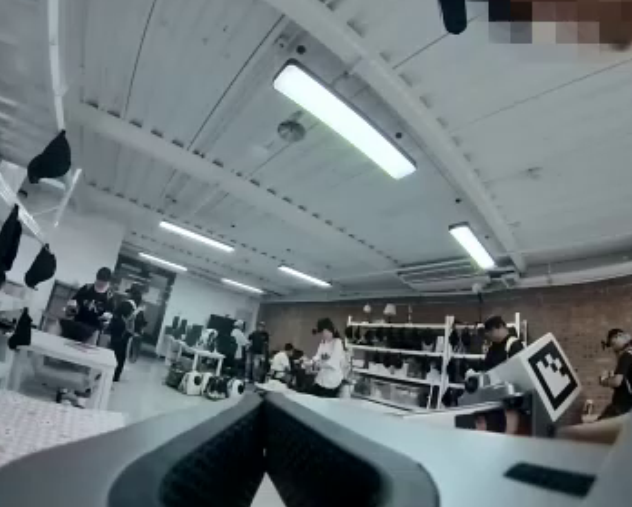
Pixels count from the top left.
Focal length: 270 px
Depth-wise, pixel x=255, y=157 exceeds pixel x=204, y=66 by 3.2 feet.
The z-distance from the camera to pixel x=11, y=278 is 8.9 feet.
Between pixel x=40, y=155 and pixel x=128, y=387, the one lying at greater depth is pixel x=128, y=387.
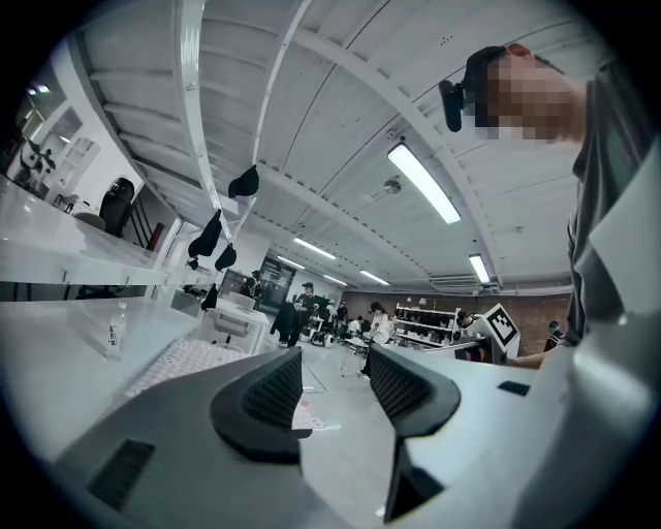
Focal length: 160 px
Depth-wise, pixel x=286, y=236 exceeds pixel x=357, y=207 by 5.8 feet.
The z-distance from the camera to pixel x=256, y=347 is 5.2 feet.
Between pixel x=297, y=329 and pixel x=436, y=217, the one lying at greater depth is pixel x=297, y=329.
